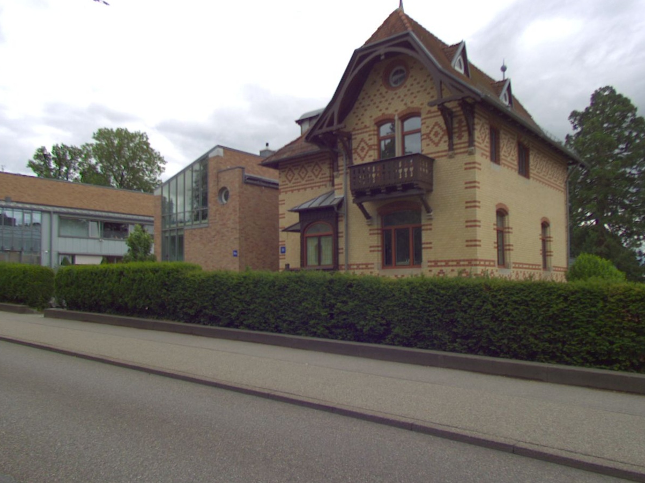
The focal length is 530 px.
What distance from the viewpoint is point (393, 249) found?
65.1 feet

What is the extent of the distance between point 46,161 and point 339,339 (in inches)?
2895

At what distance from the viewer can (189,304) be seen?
1305cm

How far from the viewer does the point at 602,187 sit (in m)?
55.0

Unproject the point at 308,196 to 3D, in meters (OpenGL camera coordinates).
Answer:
(-0.68, 1.97, -24.05)

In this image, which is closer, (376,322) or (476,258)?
(376,322)

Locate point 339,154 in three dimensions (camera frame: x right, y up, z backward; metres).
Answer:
(0.66, 3.34, -21.32)

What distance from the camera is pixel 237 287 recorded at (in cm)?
1197

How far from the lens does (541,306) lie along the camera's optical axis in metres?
8.02

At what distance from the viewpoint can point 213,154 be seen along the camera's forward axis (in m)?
28.3

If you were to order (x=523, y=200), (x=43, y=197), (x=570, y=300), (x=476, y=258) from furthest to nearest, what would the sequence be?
(x=43, y=197), (x=523, y=200), (x=476, y=258), (x=570, y=300)

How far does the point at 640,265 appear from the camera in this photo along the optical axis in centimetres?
5769

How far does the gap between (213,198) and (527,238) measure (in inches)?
611

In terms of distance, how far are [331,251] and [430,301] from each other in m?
12.7

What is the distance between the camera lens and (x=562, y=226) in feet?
83.0

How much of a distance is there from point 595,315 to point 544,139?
53.5 feet

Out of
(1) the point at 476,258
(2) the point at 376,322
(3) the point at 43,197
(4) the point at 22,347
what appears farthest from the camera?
(3) the point at 43,197

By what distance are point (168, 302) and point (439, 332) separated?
753 centimetres

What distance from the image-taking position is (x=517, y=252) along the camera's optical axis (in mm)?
20487

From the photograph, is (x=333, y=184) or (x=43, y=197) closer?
(x=333, y=184)

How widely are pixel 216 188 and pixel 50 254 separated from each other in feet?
70.0

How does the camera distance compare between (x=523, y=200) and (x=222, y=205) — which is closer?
(x=523, y=200)

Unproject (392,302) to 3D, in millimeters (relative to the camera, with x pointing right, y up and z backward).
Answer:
(1222, -1060, -9515)
